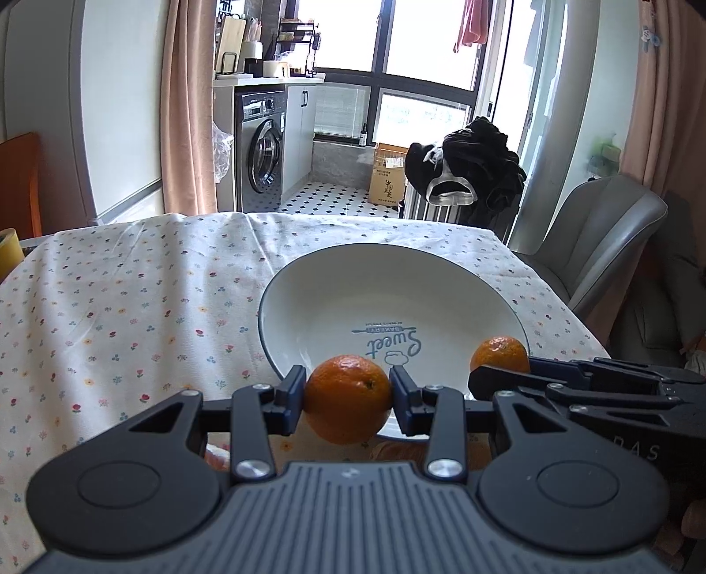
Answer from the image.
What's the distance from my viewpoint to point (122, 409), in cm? 18.0
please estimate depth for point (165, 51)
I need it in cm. 72.6
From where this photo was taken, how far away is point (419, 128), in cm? 247.5
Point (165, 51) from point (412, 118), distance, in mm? 2166
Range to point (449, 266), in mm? 309
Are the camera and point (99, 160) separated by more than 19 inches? Yes.
